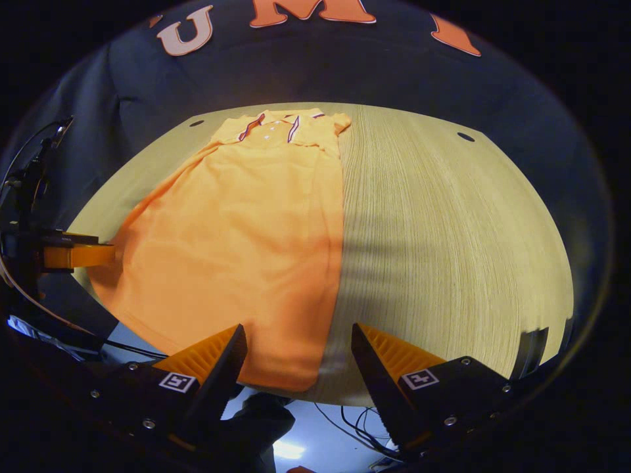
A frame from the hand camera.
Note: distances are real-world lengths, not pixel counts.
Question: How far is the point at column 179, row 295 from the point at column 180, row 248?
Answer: about 2.5 inches

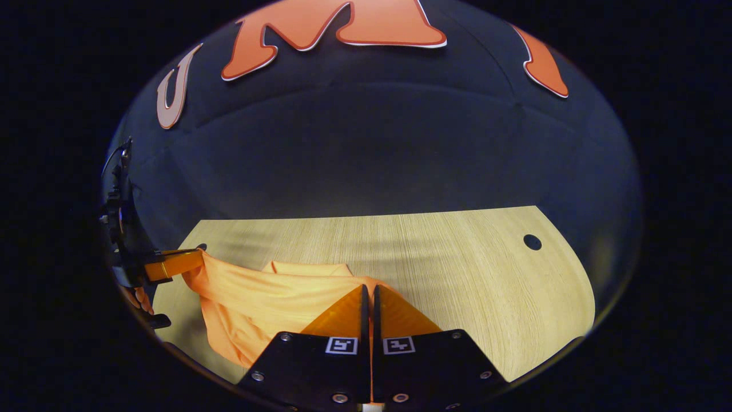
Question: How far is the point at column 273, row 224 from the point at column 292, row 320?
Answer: about 11.3 inches

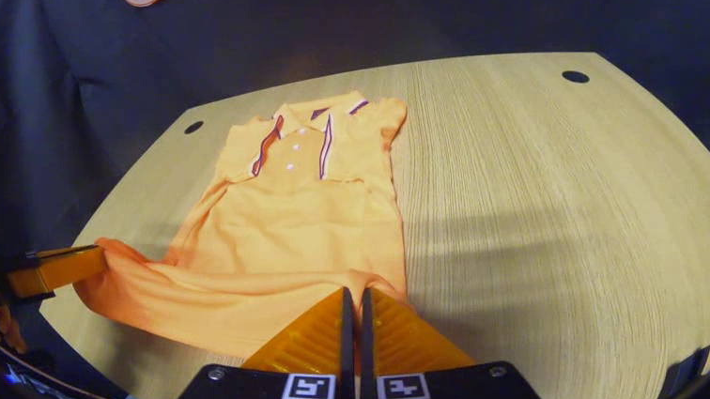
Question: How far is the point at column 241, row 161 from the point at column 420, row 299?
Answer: about 13.6 inches

